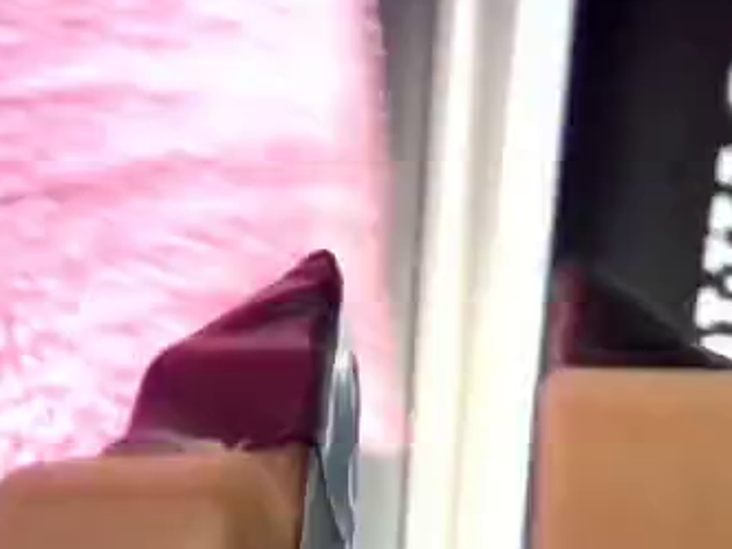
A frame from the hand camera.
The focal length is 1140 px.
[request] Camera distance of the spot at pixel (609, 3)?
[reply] approx. 13.5 in
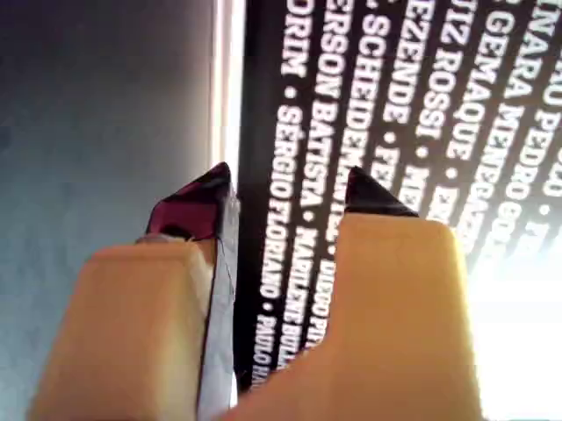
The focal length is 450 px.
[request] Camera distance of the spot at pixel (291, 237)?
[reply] approx. 27.3 in
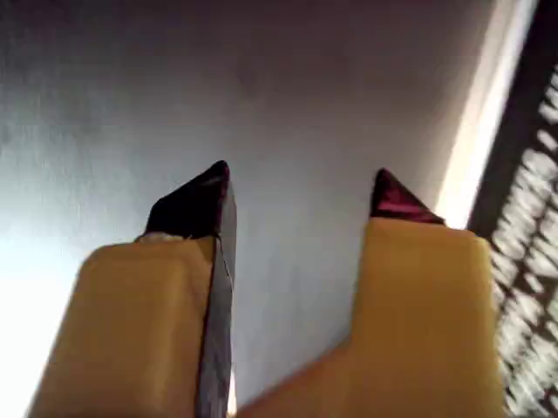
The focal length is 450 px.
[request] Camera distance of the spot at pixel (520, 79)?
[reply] approx. 18.9 in
